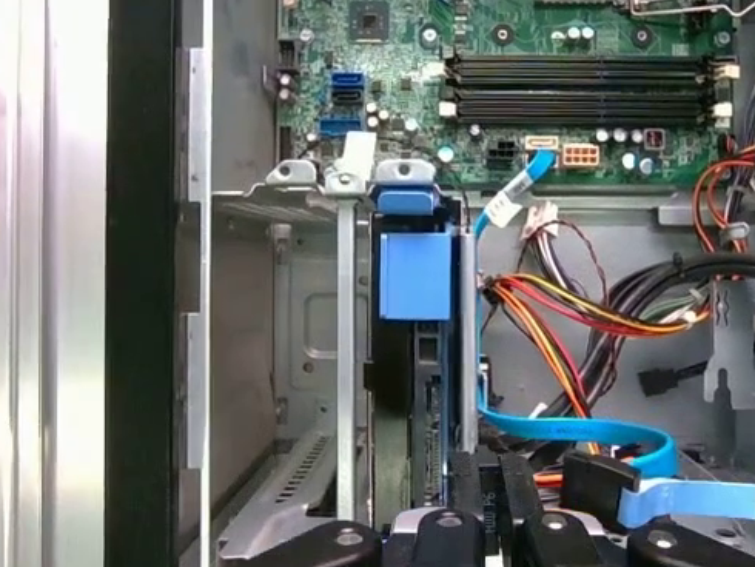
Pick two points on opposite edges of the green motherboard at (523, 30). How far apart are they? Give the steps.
Physical size ≈ 24.4 cm
Edges: (279, 30), (731, 30)
Size in pixels = 731 − 279 = 452 px
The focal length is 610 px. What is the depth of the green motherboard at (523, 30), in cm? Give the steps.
Distance = focal length × physical size / size in pixels = 610 × 24.4 / 452 = 32.9 cm
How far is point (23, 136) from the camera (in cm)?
34.4
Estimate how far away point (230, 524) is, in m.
0.207
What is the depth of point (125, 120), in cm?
16.8
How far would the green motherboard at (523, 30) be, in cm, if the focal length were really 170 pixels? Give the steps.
Distance = focal length × physical size / size in pixels = 170 × 24.4 / 452 = 9.2 cm
